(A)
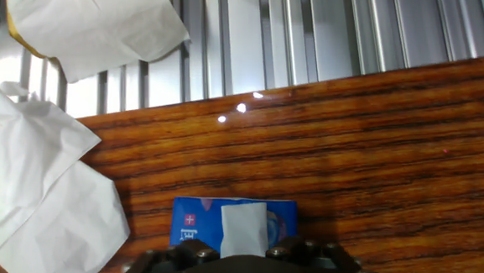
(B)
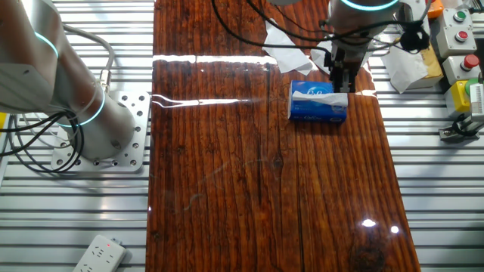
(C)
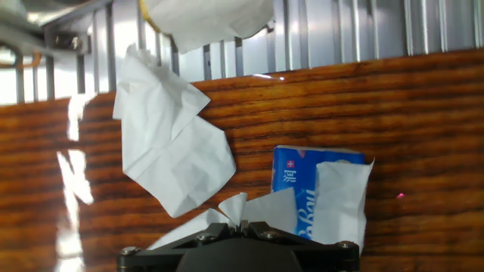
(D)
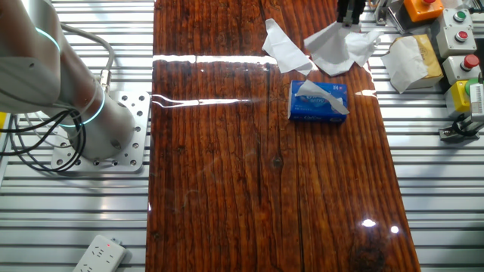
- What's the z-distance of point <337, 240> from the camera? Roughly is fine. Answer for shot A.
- 31 cm
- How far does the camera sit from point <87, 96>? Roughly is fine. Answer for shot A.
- 36 cm
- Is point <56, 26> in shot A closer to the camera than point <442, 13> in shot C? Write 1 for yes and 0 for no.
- 1
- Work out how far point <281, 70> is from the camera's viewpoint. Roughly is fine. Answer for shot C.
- 41 cm
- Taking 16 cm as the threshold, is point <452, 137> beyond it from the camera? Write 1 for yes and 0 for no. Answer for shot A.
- 1
